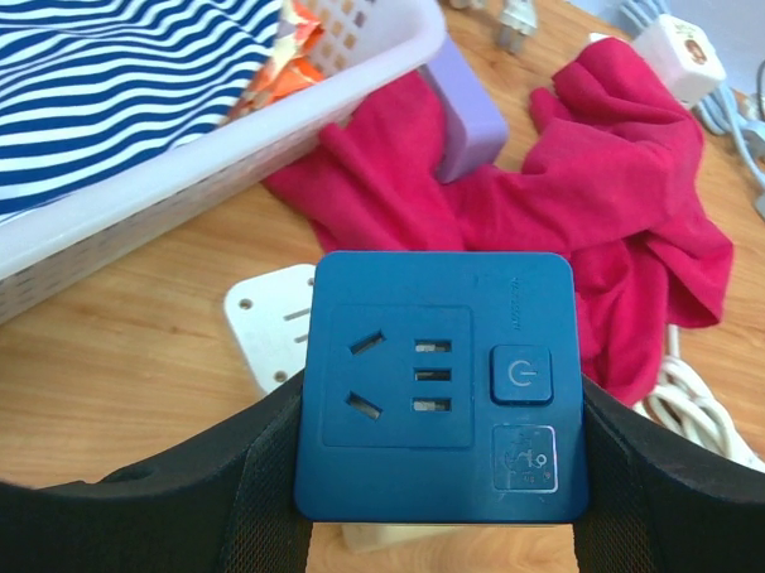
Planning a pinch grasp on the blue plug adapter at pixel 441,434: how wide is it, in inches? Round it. 2 inches.
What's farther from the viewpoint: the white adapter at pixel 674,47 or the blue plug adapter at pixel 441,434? The white adapter.
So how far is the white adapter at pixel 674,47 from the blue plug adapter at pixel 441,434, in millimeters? 407 millimeters.
